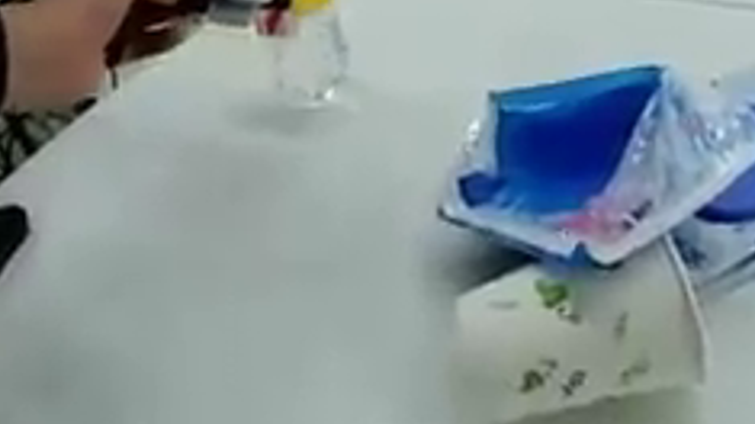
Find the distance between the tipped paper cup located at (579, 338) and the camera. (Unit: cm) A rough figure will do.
23
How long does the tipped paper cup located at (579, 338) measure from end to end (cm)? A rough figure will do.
9
